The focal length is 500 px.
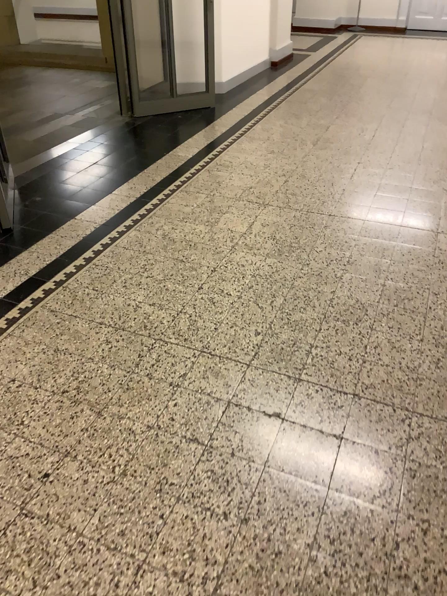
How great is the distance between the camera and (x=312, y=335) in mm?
2070

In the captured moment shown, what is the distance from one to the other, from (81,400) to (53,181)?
6.96 ft

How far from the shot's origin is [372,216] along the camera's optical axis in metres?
2.97

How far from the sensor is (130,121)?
4.72 meters

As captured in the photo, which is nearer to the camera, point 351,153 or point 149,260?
point 149,260

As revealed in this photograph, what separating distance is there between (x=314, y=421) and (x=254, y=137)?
3.10m

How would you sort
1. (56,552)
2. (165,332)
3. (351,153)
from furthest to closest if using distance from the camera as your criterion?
(351,153) > (165,332) > (56,552)

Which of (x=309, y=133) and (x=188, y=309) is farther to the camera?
(x=309, y=133)

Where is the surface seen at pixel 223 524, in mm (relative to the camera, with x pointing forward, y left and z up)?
(1400, -3, -656)

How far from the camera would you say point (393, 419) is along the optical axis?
1.70 meters

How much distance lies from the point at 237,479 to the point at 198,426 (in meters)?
0.25

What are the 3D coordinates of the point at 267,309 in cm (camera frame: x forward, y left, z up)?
(222, -20, -8)

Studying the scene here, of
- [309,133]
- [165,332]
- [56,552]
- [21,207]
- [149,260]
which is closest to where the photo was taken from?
[56,552]

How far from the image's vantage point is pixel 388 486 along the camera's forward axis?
4.89 ft

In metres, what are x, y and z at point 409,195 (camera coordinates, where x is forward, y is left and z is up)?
(3.21, -1.21, 0.62)

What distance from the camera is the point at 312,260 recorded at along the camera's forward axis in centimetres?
256

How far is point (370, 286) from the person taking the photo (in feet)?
7.75

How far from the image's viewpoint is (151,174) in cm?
355

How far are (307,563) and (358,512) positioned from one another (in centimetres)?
22

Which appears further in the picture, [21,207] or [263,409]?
[21,207]

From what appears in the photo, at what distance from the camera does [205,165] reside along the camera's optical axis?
370cm

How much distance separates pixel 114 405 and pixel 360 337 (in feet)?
3.36

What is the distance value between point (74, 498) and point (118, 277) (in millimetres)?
1210
